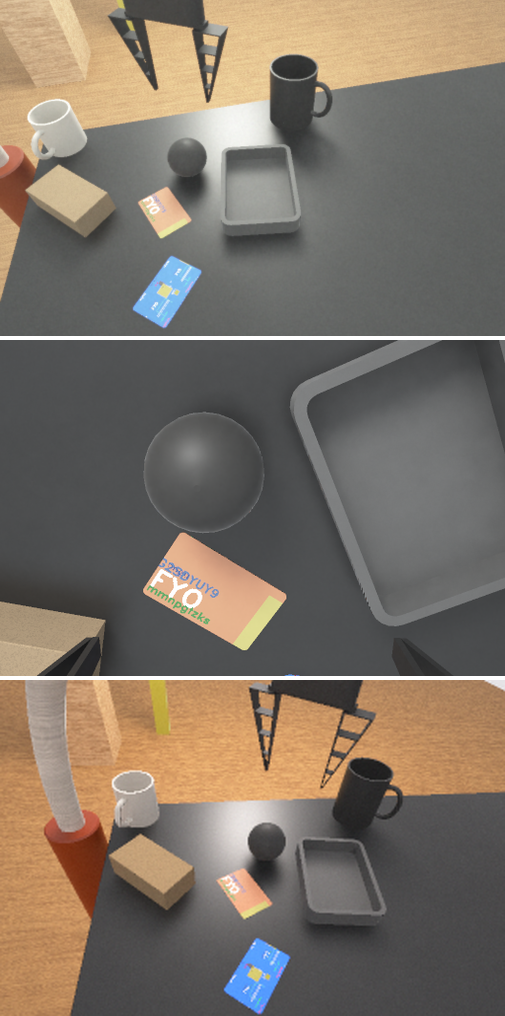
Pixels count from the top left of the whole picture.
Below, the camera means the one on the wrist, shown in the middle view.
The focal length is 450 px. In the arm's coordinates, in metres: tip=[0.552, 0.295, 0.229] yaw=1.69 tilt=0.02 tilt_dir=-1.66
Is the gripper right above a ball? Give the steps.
Ball: pixel (203, 472)
Where the gripper would land: (252, 503)
Error right in the image ~ -0.024 m
Error up in the image ~ 0.021 m
Image right, in the arm's axes = (cos(yaw), sin(yaw)) = (cos(1.69), sin(1.69)) = (-0.119, 0.993)
Image up, in the arm's axes = (-sin(yaw), cos(yaw)) = (-0.993, -0.119)
Move = error right * image right + error up * image up = -0.024 * (-0.119, 0.993) + 0.021 * (-0.993, -0.119) = (-0.018, -0.026) m
Target = tip + move = (0.552, 0.295) + (-0.018, -0.026) = (0.534, 0.269) m
Distance to move = sqrt((-0.018)**2 + (-0.026)**2) = 0.032 m
Lined up (within 0.02 m)? 0.032 >= 0.02, so no
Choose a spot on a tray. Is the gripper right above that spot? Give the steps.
Tray: pixel (431, 471)
Where the gripper would land: (252, 503)
Error right in the image ~ 0.112 m
Error up in the image ~ 0.010 m
Image right, in the arm's axes = (cos(yaw), sin(yaw)) = (cos(1.69), sin(1.69)) = (-0.119, 0.993)
Image up, in the arm's axes = (-sin(yaw), cos(yaw)) = (-0.993, -0.119)
Move = error right * image right + error up * image up = 0.112 * (-0.119, 0.993) + 0.010 * (-0.993, -0.119) = (-0.023, 0.110) m
Target = tip + move = (0.552, 0.295) + (-0.023, 0.110) = (0.529, 0.405) m
Distance to move = sqrt((-0.023)**2 + 0.110**2) = 0.112 m
Lined up (within 0.02 m)? 0.112 >= 0.02, so no
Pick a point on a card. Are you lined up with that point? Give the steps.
Card: pixel (214, 592)
Where the gripper would land: (252, 503)
Error right in the image ~ -0.027 m
Error up in the image ~ -0.078 m
Image right, in the arm's axes = (cos(yaw), sin(yaw)) = (cos(1.69), sin(1.69)) = (-0.119, 0.993)
Image up, in the arm's axes = (-sin(yaw), cos(yaw)) = (-0.993, -0.119)
Move = error right * image right + error up * image up = -0.027 * (-0.119, 0.993) + (-0.078) * (-0.993, -0.119) = (0.081, -0.018) m
Target = tip + move = (0.552, 0.295) + (0.081, -0.018) = (0.633, 0.277) m
Distance to move = sqrt(0.081**2 + (-0.018)**2) = 0.083 m
Lined up (within 0.02 m)? 0.083 >= 0.02, so no
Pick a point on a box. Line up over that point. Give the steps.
Box: pixel (11, 637)
Where the gripper would land: (252, 503)
Error right in the image ~ -0.149 m
Error up in the image ~ -0.093 m
Image right, in the arm's axes = (cos(yaw), sin(yaw)) = (cos(1.69), sin(1.69)) = (-0.119, 0.993)
Image up, in the arm's axes = (-sin(yaw), cos(yaw)) = (-0.993, -0.119)
Move = error right * image right + error up * image up = -0.149 * (-0.119, 0.993) + (-0.093) * (-0.993, -0.119) = (0.110, -0.137) m
Target = tip + move = (0.552, 0.295) + (0.110, -0.137) = (0.662, 0.158) m
Distance to move = sqrt(0.110**2 + (-0.137)**2) = 0.176 m
Lined up before the move (within 0.02 m)? 0.176 >= 0.02, so no
